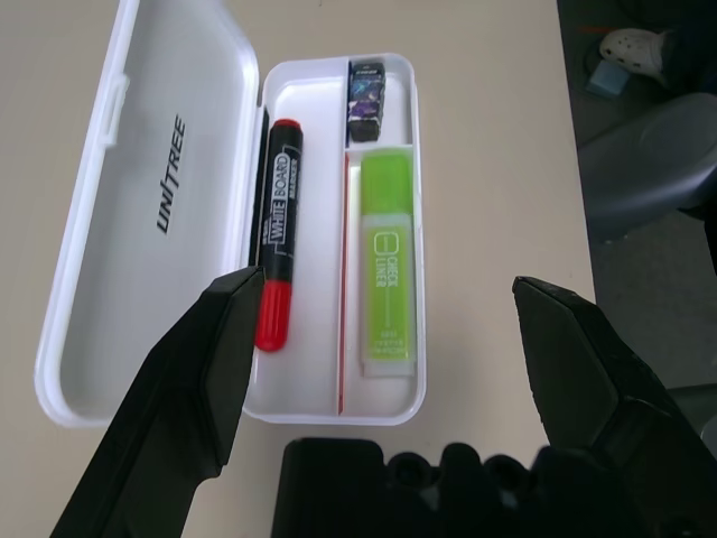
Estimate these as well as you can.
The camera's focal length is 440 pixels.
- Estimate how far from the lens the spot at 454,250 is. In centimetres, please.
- Around 22.4 centimetres.
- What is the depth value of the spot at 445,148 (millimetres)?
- Around 244 millimetres.
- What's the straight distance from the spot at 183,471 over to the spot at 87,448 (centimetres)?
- Around 17.0 centimetres.
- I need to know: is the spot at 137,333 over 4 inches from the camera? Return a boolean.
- True
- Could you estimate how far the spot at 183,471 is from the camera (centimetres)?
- Around 8.1 centimetres.
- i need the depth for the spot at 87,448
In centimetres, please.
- Around 21.1 centimetres.
